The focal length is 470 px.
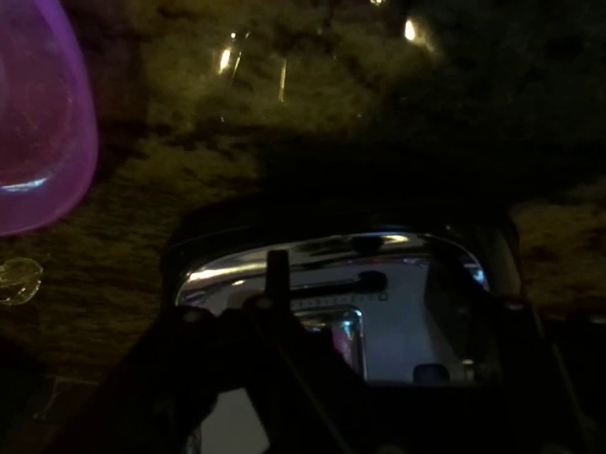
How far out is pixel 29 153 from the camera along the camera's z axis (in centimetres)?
18.2

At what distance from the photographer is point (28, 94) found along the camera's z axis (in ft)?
0.518

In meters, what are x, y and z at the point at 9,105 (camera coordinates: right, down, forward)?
(-0.106, -0.044, 0.162)

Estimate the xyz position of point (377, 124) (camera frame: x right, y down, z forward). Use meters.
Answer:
(0.030, -0.042, 0.194)

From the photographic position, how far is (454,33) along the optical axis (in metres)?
0.160

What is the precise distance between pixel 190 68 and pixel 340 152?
0.074 m

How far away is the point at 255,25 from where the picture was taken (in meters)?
0.155

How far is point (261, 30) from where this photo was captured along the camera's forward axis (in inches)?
6.14

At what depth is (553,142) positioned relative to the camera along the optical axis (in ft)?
0.673

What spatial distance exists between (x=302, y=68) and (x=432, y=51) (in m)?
0.045

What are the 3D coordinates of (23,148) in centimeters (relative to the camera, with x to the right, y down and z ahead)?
(-11.2, -3.2, 18.0)

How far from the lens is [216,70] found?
0.553ft

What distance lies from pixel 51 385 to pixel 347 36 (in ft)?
1.640

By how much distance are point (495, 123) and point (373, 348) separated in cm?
10.3

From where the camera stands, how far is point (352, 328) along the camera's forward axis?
18.6 centimetres

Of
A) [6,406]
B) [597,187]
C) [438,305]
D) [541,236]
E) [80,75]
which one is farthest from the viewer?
[6,406]

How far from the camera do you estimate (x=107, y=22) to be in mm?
151

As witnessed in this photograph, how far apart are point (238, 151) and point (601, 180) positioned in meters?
0.169

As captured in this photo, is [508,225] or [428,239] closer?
[428,239]

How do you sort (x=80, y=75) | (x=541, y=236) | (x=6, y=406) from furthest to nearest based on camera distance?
(x=6, y=406), (x=541, y=236), (x=80, y=75)

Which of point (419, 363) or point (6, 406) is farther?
point (6, 406)

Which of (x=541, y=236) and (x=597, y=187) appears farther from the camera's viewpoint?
(x=541, y=236)
